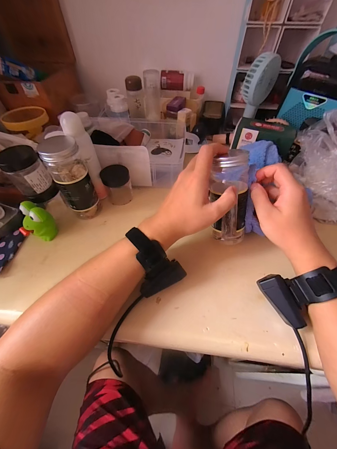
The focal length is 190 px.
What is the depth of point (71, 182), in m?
0.322
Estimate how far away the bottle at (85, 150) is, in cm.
36.3
